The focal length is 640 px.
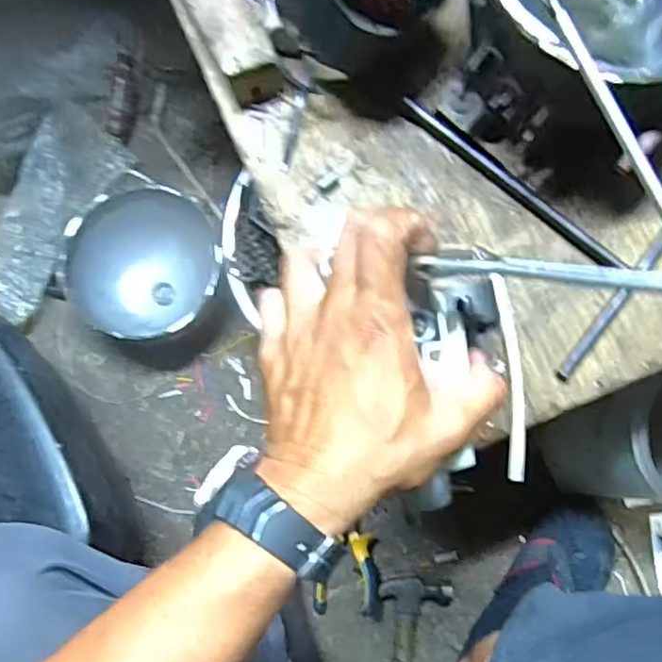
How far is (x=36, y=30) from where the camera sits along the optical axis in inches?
35.92

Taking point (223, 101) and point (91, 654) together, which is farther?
point (223, 101)

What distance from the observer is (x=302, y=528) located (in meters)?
0.28

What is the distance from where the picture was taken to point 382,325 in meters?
0.29

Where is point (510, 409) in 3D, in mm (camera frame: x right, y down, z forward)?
(131, 58, 444)

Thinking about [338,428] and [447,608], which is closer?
[338,428]

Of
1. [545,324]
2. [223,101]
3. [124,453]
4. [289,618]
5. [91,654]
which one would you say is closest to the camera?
[91,654]

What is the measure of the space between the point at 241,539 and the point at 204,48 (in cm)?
37.4

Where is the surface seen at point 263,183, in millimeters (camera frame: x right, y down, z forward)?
(-45, -102, 501)

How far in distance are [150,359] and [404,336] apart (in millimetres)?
573

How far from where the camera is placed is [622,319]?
459mm

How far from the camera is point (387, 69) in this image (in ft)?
1.65

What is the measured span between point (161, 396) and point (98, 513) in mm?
239

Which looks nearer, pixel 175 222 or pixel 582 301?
pixel 582 301

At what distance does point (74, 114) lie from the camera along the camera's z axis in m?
0.85

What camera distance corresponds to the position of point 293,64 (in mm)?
506

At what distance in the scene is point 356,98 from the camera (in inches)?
20.09

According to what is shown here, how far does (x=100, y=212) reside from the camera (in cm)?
80.3

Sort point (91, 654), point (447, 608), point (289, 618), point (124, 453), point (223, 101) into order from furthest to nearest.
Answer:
point (124, 453)
point (447, 608)
point (289, 618)
point (223, 101)
point (91, 654)

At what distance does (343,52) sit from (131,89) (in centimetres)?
45.6

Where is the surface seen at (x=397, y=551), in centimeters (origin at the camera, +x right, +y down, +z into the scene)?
(8.1, 26.6, 72.8)

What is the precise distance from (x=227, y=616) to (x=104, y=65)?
0.79 meters

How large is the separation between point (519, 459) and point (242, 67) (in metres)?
0.33
